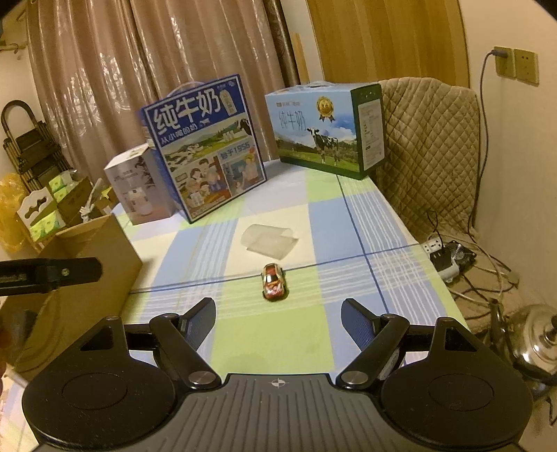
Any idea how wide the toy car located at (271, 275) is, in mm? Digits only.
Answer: 31
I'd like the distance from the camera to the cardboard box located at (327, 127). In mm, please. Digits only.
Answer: 524
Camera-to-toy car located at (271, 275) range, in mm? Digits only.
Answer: 362
